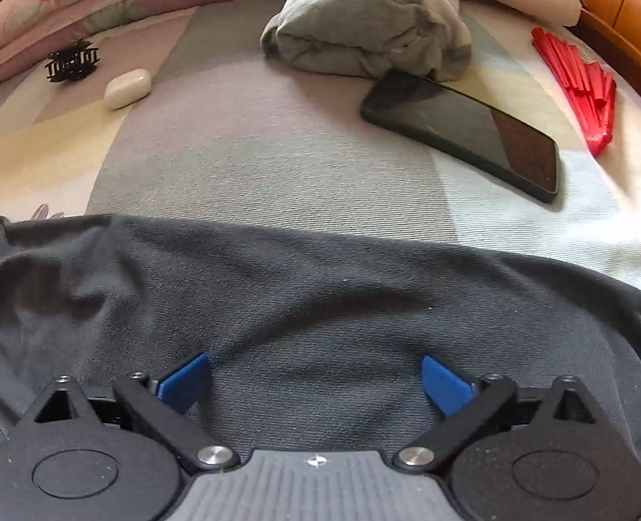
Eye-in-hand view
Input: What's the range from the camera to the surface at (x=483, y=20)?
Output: 15 in.
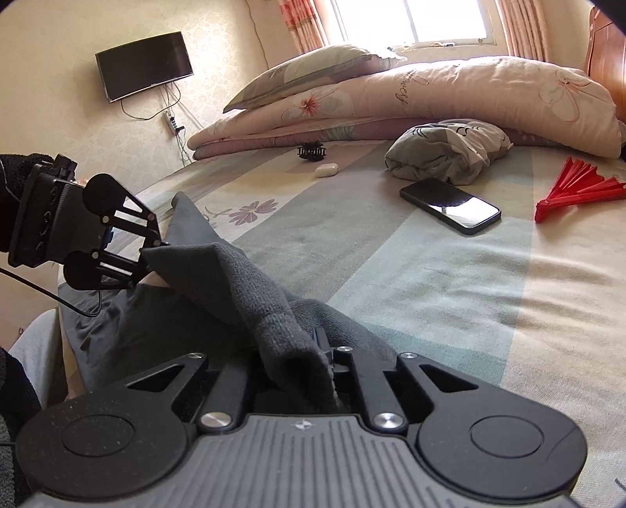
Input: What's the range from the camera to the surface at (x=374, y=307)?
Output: 10 in.
